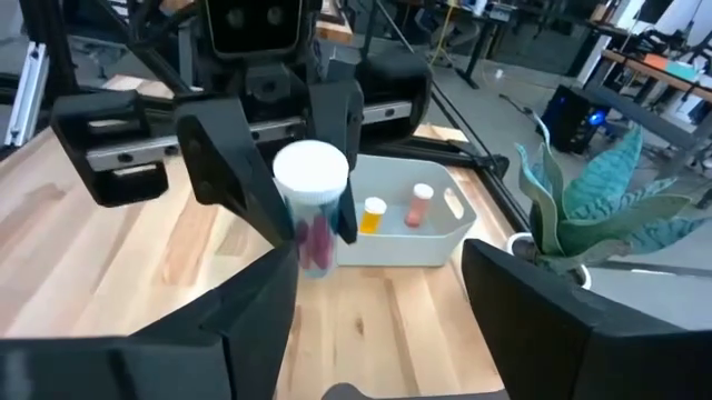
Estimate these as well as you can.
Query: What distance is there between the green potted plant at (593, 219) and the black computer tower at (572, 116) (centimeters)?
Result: 338.8 centimeters
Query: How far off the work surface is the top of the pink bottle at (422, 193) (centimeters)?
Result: 6.0 centimeters
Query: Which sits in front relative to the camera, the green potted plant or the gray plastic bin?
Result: the green potted plant
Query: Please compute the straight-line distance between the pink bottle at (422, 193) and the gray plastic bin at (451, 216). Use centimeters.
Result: 5.0 centimeters
